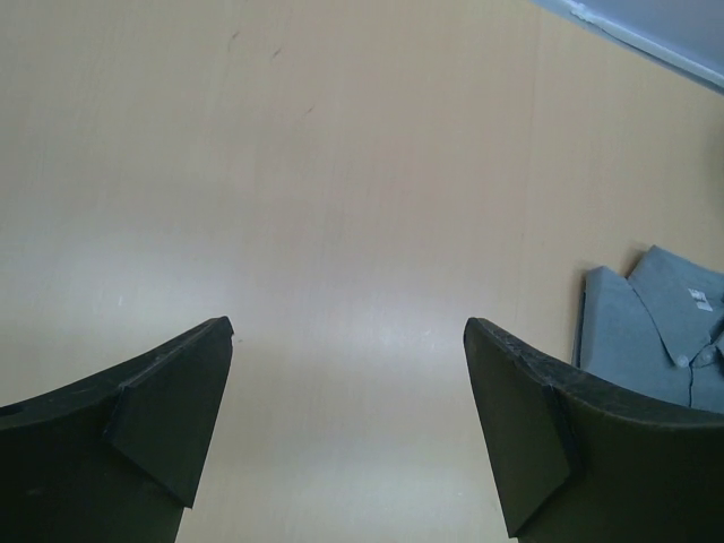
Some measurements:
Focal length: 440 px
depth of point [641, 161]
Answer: 0.48 m
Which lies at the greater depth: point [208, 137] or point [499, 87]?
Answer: point [499, 87]
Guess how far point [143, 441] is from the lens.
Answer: 0.09 m
